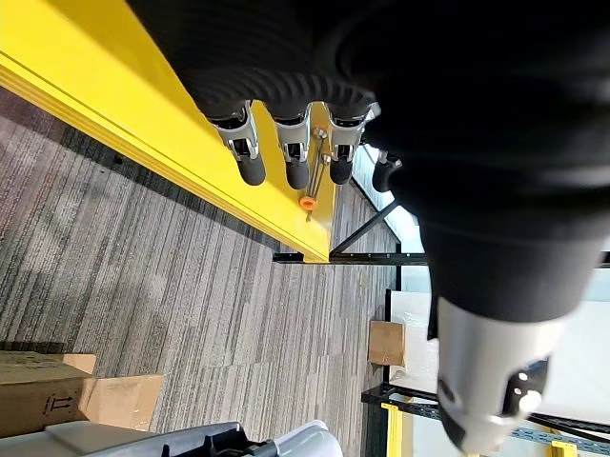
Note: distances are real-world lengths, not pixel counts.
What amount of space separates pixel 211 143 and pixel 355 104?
512 millimetres

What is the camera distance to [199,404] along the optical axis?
736mm

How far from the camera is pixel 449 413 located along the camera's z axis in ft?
0.271

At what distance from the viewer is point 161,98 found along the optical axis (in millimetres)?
462

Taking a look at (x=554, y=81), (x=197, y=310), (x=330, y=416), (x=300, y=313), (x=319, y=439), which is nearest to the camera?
(x=554, y=81)

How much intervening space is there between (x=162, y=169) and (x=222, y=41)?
0.493 meters

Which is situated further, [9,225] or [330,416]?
[330,416]

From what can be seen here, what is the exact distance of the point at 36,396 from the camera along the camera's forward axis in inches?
12.56

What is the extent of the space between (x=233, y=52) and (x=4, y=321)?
1.931 ft

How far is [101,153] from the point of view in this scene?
0.550 meters

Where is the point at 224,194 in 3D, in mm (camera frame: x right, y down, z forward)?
(-169, -99, 577)

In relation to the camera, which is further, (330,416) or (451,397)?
(330,416)

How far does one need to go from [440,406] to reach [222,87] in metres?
0.110

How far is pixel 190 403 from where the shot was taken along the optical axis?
27.99 inches

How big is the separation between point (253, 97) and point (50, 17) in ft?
1.429

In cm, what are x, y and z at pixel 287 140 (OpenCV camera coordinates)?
(-1.3, -5.6, 15.7)

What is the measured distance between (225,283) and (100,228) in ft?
1.081

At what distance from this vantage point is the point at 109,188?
56.0cm

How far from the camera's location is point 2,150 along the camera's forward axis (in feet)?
1.423

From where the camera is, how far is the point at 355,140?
0.513ft

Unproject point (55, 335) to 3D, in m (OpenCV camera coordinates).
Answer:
(-0.418, 0.147, 0.488)

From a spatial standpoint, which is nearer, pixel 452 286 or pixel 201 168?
pixel 452 286

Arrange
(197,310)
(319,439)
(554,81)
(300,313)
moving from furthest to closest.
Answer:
(300,313) → (197,310) → (319,439) → (554,81)
